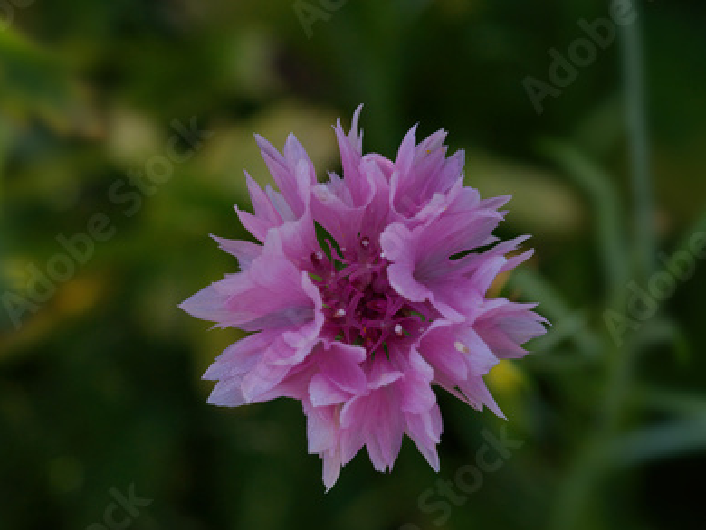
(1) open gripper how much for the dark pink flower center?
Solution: 1.3 centimetres
